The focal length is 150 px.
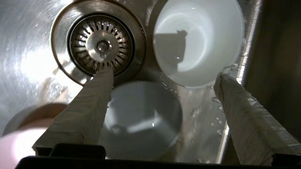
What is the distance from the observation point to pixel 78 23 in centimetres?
21.0

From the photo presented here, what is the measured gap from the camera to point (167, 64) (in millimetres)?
255
